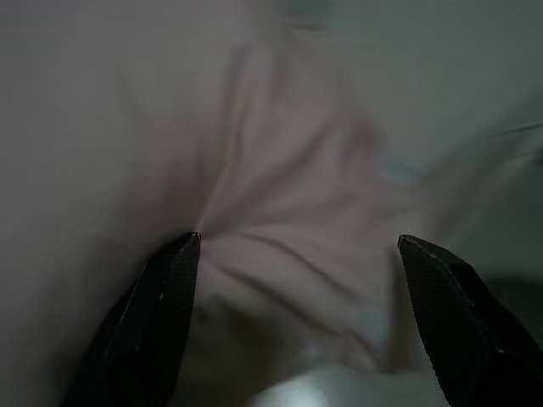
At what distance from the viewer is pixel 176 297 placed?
0.089 metres

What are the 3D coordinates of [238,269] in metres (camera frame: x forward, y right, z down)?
(0.122, -0.012, 0.025)

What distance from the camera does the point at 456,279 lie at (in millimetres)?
83

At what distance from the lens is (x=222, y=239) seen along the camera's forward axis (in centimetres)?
12.2

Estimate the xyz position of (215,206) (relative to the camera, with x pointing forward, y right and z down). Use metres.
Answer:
(0.121, -0.020, 0.002)

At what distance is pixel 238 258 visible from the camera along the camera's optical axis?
0.122 m

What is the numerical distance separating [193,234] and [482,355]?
3.12 inches

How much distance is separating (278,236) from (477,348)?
0.071m

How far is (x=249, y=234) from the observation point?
4.92 inches

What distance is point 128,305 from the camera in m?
0.074

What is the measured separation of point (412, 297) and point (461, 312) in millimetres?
26

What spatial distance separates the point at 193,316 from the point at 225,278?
0.059 ft

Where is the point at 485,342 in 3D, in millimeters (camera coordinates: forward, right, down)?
(70, 44, 29)

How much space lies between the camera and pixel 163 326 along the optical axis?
79mm

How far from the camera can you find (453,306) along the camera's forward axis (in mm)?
82

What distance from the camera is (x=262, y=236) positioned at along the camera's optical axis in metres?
0.126

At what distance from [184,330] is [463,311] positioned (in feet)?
0.235
